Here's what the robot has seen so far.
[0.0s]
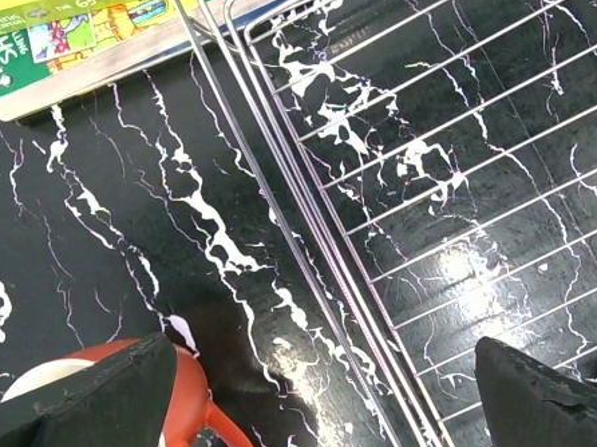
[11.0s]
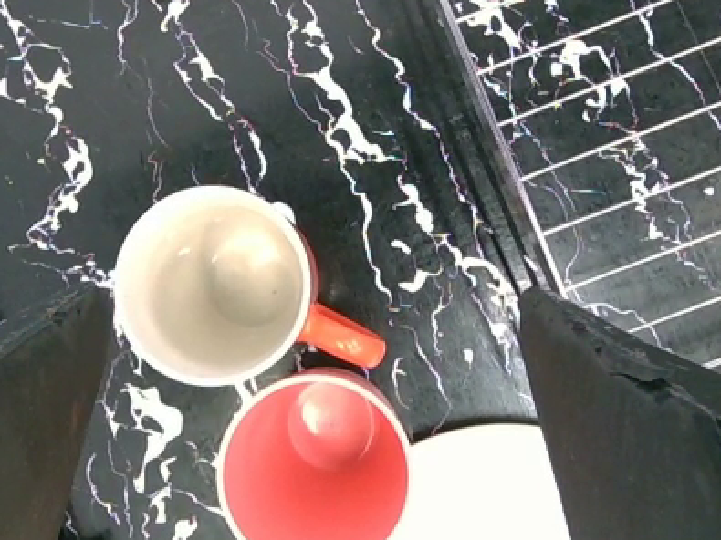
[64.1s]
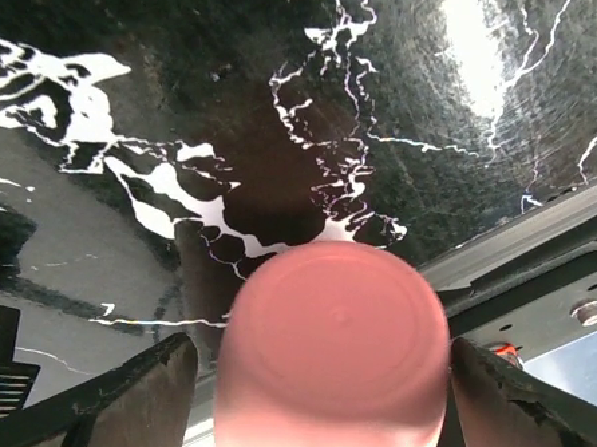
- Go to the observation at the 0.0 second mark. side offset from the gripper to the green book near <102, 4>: Left 0.124 metres.
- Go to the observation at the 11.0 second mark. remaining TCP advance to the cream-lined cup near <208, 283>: 0.137 metres.
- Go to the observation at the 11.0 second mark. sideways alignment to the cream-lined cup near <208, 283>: Left 0.061 metres.
